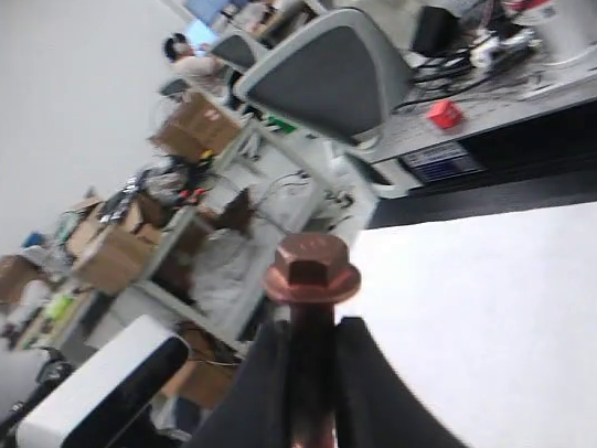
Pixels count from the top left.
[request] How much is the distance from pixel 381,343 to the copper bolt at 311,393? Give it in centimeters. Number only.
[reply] 64.9
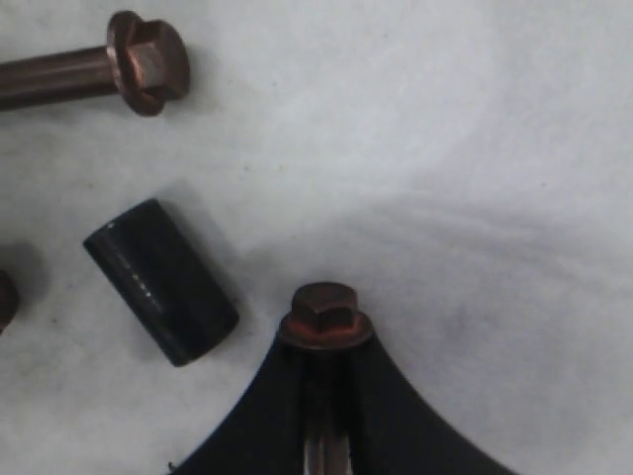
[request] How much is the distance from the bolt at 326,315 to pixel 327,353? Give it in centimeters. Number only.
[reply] 0.8
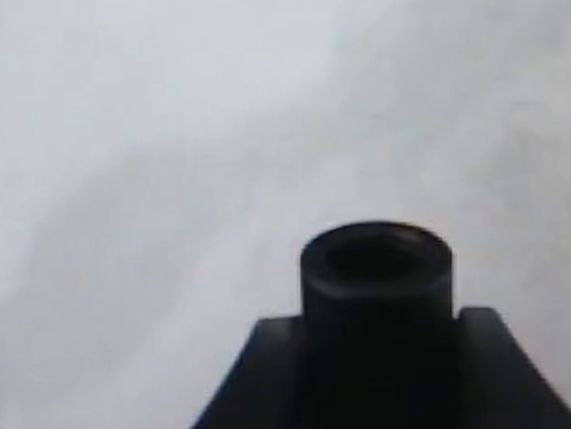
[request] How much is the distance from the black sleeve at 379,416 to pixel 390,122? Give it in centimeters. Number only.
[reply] 30.9
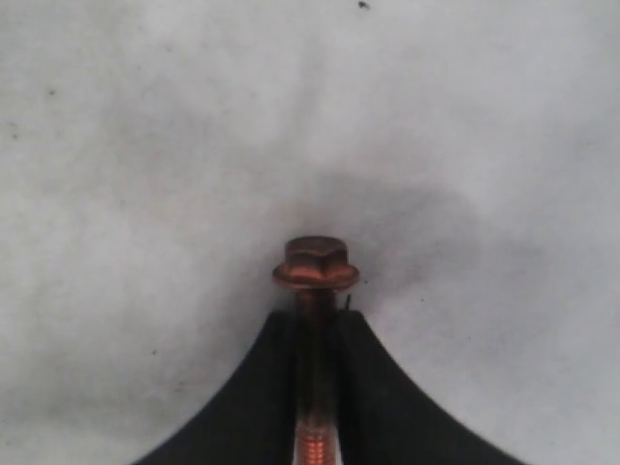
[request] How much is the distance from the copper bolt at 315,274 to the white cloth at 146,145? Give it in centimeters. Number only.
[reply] 4.9
